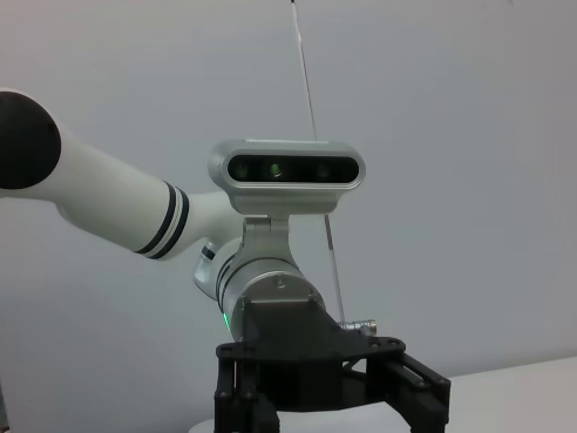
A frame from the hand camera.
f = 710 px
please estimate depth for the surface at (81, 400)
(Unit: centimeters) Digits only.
81.1
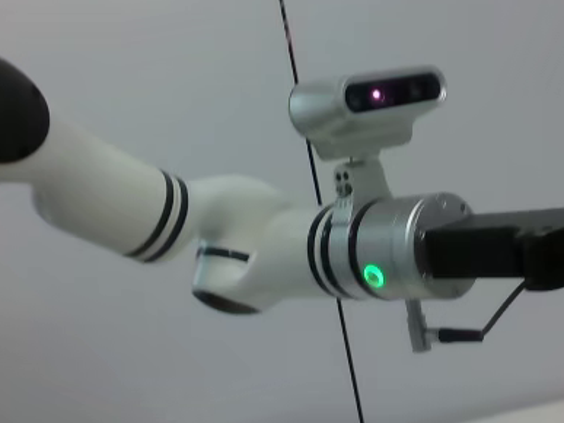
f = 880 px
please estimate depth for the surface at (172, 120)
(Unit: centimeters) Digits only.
82.2
